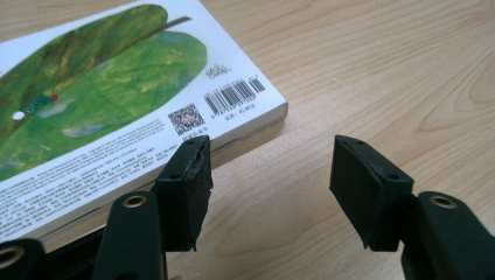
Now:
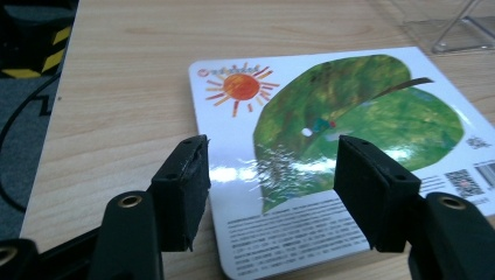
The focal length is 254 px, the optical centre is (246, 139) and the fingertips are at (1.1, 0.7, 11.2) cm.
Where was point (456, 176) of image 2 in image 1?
[180, 114]
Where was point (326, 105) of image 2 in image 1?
[53, 79]
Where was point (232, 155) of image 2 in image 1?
out of view
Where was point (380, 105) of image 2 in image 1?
[118, 62]
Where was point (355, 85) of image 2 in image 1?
[96, 48]
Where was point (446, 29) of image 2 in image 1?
out of view
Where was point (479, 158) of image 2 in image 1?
[213, 86]
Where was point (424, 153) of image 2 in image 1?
[152, 99]
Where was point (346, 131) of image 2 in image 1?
[68, 101]
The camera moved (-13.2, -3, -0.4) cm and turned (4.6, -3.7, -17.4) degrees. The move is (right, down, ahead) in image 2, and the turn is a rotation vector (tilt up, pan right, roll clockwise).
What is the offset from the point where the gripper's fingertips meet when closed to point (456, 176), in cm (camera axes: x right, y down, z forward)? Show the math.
In image 1: (180, 114)
Lens distortion: small
Without the rotation = (180, 114) rotated by (-4.6, 3.7, 17.4) degrees = (205, 119)
Disparity in x = 205 - 456 = -251 px
Pixels from centre = 205 - 246 = -41 px
Depth = (focal length · move right - pixels from centre · move ahead) / disparity = (254 · (-13.2) - (-41) · (-0.4)) / (-251) = (-3352.8 - 16.4) / (-251) = -3369.2 / (-251) = 13.4 cm
Right of the camera = (x - centre x) · depth / focal length = (456 - 246) · 13.4 / 254 = 11.1 cm
Down from the camera = (y - centre y) · depth / focal length = (176 - 139) · 13.4 / 254 = 2.0 cm
From the fingertips = (right, down, depth) - fingertips = (11.1, 2.0, 13.4) - (1.1, 0.7, 11.2) = (10.0, 1.3, 2.2) cm
Between the fingers? no
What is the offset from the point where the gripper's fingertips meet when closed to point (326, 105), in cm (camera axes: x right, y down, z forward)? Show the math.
In image 1: (53, 79)
Lens distortion: small
Without the rotation = (53, 79) rotated by (-4.6, 3.7, 17.4) degrees = (103, 53)
Disparity in x = 103 - 326 = -223 px
Pixels from centre = 103 - 246 = -143 px
Depth = (focal length · move right - pixels from centre · move ahead) / disparity = (254 · (-13.2) - (-143) · (-0.4)) / (-223) = (-3352.8 - 57.2) / (-223) = -3410 / (-223) = 15.3 cm
Right of the camera = (x - centre x) · depth / focal length = (326 - 246) · 15.3 / 254 = 4.8 cm
Down from the camera = (y - centre y) · depth / focal length = (105 - 139) · 15.3 / 254 = -2.0 cm
From the fingertips = (right, down, depth) - fingertips = (4.8, -2.0, 15.3) - (1.1, 0.7, 11.2) = (3.7, -2.7, 4.1) cm
Between the fingers? no
